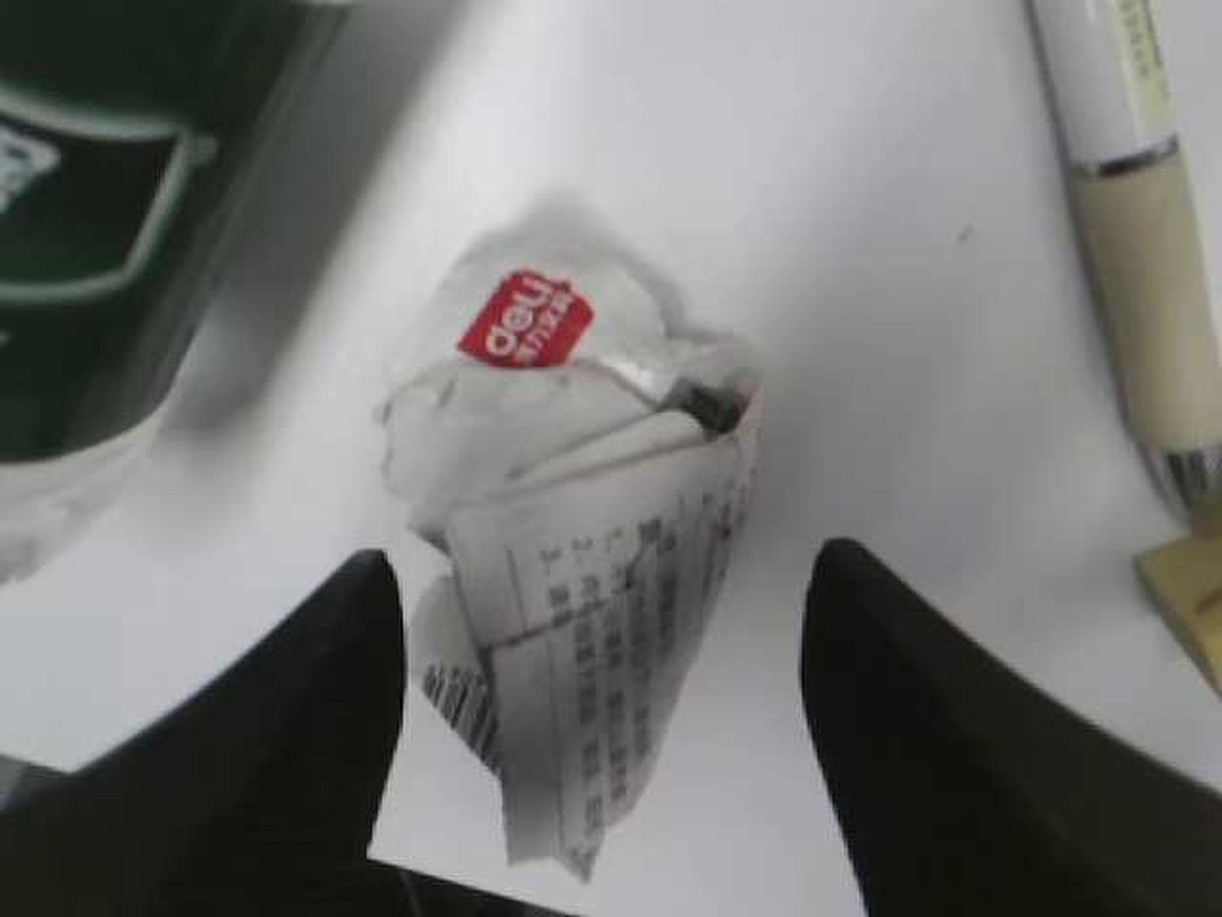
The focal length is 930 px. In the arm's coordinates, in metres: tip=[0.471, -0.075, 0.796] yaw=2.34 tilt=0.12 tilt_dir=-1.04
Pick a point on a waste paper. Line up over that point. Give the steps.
Waste paper: at (573, 554)
Going straight down, the gripper lands at: (606, 620)
Error right in the image: about -0.003 m
Error up in the image: about 0.014 m
Image right, in the arm's axes = (cos(yaw), sin(yaw)) = (cos(2.34), sin(2.34)) = (-0.696, 0.718)
Image up, in the arm's axes = (-sin(yaw), cos(yaw)) = (-0.718, -0.696)
Move = error right * image right + error up * image up = -0.003 * (-0.696, 0.718) + 0.014 * (-0.718, -0.696) = (-0.008, -0.012) m
Target = tip + move = (0.471, -0.075) + (-0.008, -0.012) = (0.463, -0.087) m
Length of the move = sqrt((-0.008)^2 + (-0.012)^2) = 0.014 m
Lined up before the move (within 0.02 m)? 0.014 < 0.02, so yes
